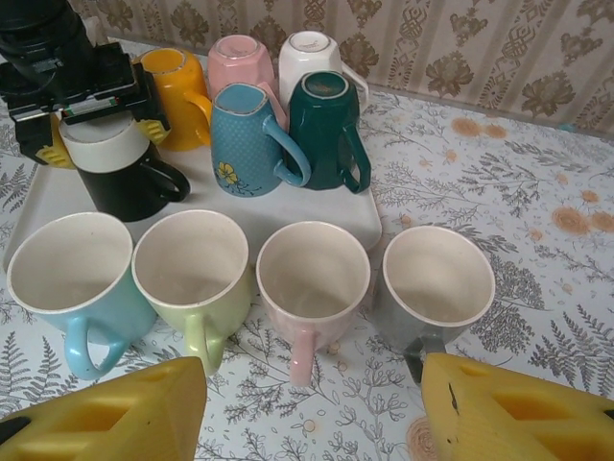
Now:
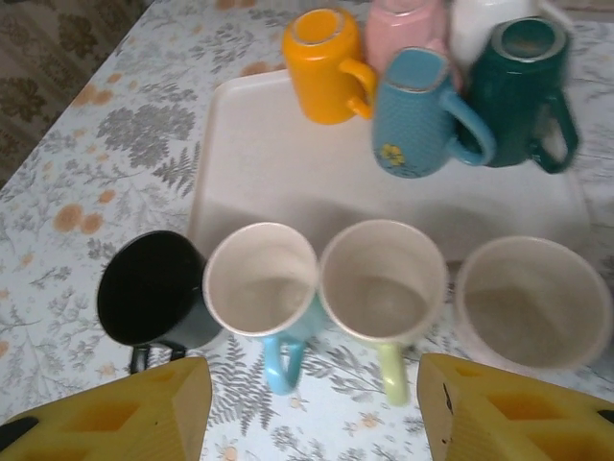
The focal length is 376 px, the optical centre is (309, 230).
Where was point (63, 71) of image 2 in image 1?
out of view
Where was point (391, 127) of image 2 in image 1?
[223, 146]
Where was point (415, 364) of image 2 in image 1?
[239, 356]
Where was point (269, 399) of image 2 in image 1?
hidden
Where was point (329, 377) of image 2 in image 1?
hidden
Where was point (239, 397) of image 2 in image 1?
hidden
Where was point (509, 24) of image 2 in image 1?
[313, 73]
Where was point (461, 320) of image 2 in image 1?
[259, 288]
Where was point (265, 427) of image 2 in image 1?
hidden
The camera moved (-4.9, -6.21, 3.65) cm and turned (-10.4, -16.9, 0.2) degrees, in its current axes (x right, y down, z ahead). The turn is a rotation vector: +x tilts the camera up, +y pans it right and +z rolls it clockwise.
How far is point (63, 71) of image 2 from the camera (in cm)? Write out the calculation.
Match in image 1: out of view, so can't triangulate
Estimated depth ≈ 61.5 cm
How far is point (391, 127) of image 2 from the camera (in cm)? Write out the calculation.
Match in image 1: (223, 146)
Lens distortion: small
With the camera's turn undone = (223, 146) rotated by (10.4, 16.9, -0.2) degrees = (334, 73)
Parallax in x = 334 − 391 = -57 px
Pixels from centre = 334 − 309 = 25 px
Depth = (focal length × move right − pixels from centre × move ahead) / parallax = (376 × (-4.9) − 25 × 3.65) / (-57) = (-1842.4 − 91.25) / (-57) = -1933.65 / (-57) = 33.9 cm
